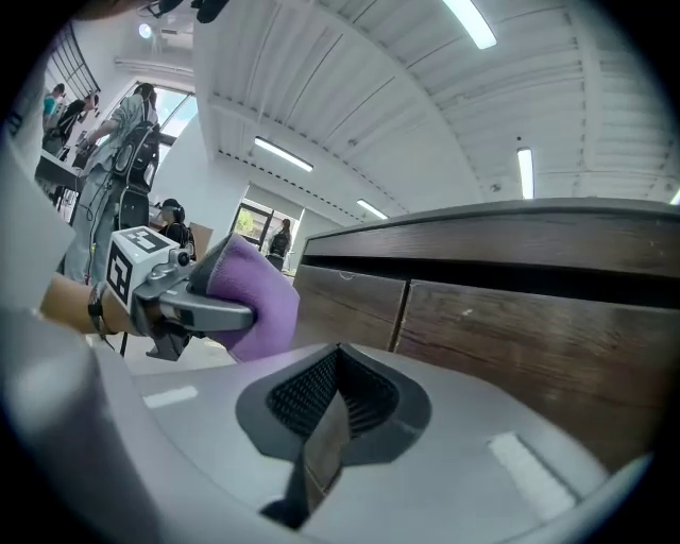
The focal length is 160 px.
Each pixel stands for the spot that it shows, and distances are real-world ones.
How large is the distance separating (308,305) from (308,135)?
122.66 inches

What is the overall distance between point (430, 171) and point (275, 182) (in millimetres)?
3852

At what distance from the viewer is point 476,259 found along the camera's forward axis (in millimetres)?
129

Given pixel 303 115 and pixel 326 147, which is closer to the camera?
pixel 303 115

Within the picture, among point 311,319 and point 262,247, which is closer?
point 311,319

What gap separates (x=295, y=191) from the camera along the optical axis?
173.79 inches

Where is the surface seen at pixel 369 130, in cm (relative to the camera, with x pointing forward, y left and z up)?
(201.8, -47.5, 201.7)

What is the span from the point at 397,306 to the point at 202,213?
484.8 centimetres

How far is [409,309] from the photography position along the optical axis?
0.586 feet

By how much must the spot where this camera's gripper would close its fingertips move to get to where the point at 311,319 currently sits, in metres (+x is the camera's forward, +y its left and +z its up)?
(0.242, 0.052, -0.074)

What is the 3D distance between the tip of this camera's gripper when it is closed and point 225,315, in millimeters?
100

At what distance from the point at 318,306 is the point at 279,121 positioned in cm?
323.1

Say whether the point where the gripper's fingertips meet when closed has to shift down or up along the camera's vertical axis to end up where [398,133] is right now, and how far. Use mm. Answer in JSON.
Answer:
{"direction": "up", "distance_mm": 1963}

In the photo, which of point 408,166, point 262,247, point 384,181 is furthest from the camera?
point 262,247

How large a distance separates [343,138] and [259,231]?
3.214 metres

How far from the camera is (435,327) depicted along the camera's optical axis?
148mm

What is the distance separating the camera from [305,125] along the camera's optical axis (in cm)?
218.3

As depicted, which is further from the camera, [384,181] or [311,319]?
[384,181]

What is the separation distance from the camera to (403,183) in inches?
118.10

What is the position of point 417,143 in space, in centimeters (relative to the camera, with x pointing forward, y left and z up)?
(198.6, -120.9, 181.7)

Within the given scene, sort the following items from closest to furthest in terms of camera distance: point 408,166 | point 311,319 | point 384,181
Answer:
1. point 311,319
2. point 408,166
3. point 384,181

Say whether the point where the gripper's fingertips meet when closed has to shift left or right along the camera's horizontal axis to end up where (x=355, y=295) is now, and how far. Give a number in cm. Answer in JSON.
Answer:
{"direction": "right", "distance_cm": 3.5}

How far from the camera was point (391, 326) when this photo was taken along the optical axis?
0.190 m

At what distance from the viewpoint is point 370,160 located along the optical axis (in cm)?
267.1

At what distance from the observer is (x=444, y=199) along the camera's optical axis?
2978 mm

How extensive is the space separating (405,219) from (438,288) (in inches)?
4.20

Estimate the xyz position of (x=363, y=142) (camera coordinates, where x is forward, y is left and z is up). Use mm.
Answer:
(2296, -430, 1989)
